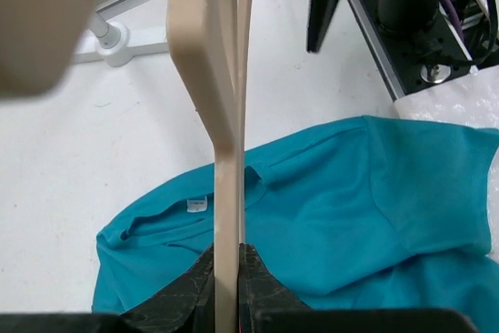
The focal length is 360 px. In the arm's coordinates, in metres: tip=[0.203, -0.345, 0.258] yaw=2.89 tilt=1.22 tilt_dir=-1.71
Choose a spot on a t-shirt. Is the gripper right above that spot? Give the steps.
T-shirt: at (360, 206)
Where the gripper would land: (307, 295)
Gap right in the picture ~ 0.061 m
Gap up in the picture ~ 0.084 m
Picture right, in the arm's axes = (cos(yaw), sin(yaw)) = (cos(2.89), sin(2.89)) = (-0.969, 0.249)
Picture up, in the arm's axes = (-sin(yaw), cos(yaw)) = (-0.249, -0.969)
Move = gap right * picture right + gap up * picture up = 0.061 * (-0.969, 0.249) + 0.084 * (-0.249, -0.969) = (-0.080, -0.066) m
Target = tip + move = (0.203, -0.345) + (-0.080, -0.066) = (0.123, -0.411) m
Length of the move = sqrt((-0.080)**2 + (-0.066)**2) = 0.104 m
Lined up (within 0.02 m)? 0.104 >= 0.02, so no
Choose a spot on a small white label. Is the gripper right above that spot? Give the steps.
Small white label: at (196, 205)
Where the gripper would land: (307, 295)
Gap right in the picture ~ -0.124 m
Gap up in the picture ~ 0.109 m
Picture right, in the arm's axes = (cos(yaw), sin(yaw)) = (cos(2.89), sin(2.89)) = (-0.969, 0.249)
Picture up, in the arm's axes = (-sin(yaw), cos(yaw)) = (-0.249, -0.969)
Move = gap right * picture right + gap up * picture up = -0.124 * (-0.969, 0.249) + 0.109 * (-0.249, -0.969) = (0.093, -0.136) m
Target = tip + move = (0.203, -0.345) + (0.093, -0.136) = (0.296, -0.481) m
Length of the move = sqrt(0.093**2 + (-0.136)**2) = 0.165 m
Lined up (within 0.02 m)? 0.165 >= 0.02, so no
